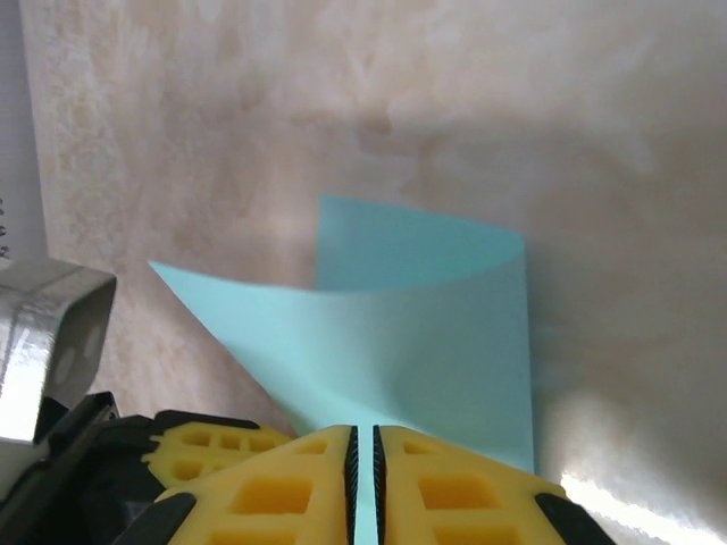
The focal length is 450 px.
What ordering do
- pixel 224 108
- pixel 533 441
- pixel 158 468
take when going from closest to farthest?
1. pixel 533 441
2. pixel 158 468
3. pixel 224 108

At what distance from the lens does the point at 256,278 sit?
0.635 feet

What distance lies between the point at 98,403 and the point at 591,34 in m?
0.210

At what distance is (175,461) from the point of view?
0.476ft

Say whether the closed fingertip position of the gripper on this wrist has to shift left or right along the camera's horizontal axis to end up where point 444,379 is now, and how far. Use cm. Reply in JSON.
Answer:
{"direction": "right", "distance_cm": 2.2}

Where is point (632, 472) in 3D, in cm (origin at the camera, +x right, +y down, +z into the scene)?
(5.7, 4.1, 9.3)

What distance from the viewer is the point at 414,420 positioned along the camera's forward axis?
13.6 centimetres

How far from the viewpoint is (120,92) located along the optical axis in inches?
11.51

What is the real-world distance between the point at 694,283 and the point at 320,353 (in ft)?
0.385

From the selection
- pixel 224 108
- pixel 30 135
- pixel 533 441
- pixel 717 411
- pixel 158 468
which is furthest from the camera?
pixel 30 135

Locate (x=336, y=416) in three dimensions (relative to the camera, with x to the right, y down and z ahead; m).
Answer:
(-0.010, 0.050, 0.162)

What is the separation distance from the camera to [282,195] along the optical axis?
17.3 cm

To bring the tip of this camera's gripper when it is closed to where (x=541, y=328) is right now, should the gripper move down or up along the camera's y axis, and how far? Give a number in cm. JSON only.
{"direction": "up", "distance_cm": 2.3}

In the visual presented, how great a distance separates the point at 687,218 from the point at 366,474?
124mm

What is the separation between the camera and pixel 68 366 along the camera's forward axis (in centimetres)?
12.3

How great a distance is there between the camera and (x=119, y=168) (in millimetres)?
311

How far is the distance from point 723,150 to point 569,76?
0.106 feet

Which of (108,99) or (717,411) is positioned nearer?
(717,411)

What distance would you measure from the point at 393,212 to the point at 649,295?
0.229 ft

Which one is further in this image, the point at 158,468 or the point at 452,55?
the point at 158,468

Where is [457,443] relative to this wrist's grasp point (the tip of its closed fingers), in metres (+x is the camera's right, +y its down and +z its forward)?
(0.026, 0.011, 0.032)

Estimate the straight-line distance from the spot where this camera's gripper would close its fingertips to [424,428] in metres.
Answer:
0.045

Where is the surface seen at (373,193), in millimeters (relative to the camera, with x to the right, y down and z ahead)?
(3, -26, 138)

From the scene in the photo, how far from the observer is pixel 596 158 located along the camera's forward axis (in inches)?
3.60

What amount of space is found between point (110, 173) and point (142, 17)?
119 mm

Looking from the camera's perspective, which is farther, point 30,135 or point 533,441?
point 30,135

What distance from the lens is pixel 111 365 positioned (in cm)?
38.3
